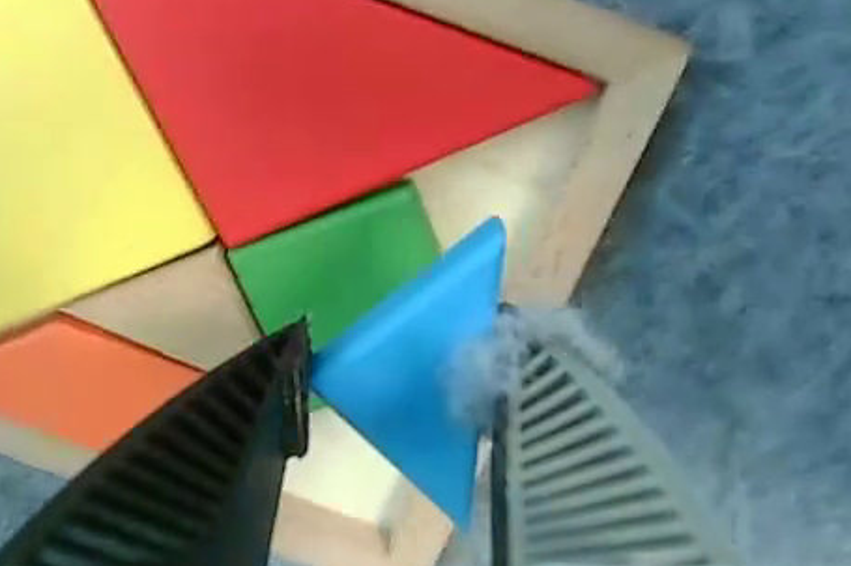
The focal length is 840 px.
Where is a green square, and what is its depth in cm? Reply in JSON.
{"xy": [343, 264], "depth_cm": 15.2}
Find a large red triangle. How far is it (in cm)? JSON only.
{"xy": [307, 79], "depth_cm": 14.0}
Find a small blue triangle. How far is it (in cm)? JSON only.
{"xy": [419, 361], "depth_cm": 12.4}
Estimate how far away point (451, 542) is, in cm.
18.0
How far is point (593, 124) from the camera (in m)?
0.138
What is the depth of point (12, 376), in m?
0.169
